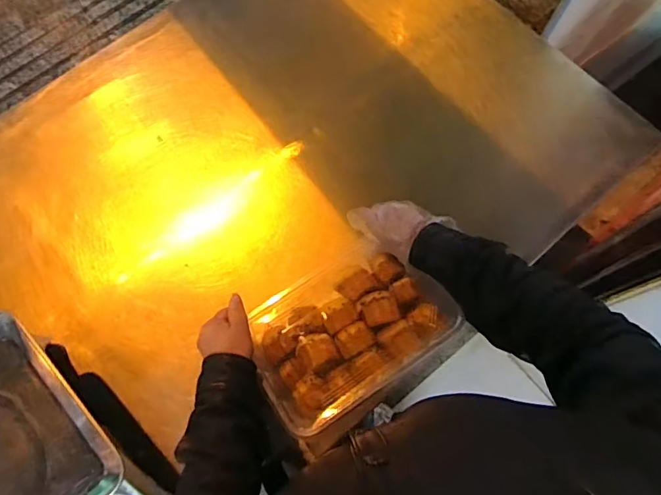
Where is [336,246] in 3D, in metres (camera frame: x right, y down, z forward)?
(0.008, -0.001, 0.663)

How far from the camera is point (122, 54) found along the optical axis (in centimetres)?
78.2

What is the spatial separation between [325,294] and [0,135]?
0.557 meters

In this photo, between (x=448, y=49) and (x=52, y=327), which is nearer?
(x=52, y=327)

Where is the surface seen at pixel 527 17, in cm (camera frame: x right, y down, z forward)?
(69.3, -81.0, 171.3)

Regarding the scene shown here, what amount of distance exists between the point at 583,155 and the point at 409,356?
1.387 ft

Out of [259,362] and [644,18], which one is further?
[644,18]

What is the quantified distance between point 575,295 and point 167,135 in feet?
1.962

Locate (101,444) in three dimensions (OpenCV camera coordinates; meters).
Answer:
(-0.228, 0.196, 0.483)

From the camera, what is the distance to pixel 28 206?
2.291 feet

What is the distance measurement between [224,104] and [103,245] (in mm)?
277

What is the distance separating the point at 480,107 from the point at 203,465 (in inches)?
23.97

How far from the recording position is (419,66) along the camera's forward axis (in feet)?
2.449

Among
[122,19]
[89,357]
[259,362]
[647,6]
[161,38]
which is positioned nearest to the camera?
[259,362]

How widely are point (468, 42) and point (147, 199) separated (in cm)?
54.8

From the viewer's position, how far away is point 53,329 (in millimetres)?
640

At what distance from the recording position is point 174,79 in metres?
0.769

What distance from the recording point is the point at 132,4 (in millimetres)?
1797

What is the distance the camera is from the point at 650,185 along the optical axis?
3.436 ft

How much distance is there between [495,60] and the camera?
2.483 feet

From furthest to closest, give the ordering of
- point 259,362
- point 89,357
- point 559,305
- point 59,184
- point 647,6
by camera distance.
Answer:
point 647,6 > point 59,184 > point 89,357 > point 259,362 > point 559,305

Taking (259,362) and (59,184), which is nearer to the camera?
(259,362)

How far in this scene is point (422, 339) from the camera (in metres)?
0.559
